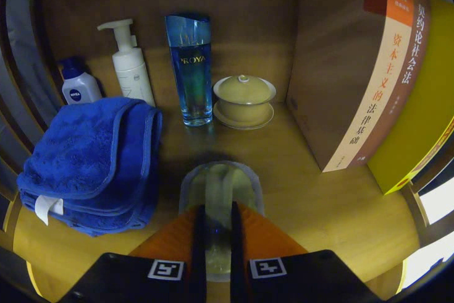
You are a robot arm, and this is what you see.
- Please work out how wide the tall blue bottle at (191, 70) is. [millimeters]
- About 49 millimetres.
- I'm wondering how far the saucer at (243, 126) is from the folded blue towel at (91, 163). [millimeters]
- About 215 millimetres.
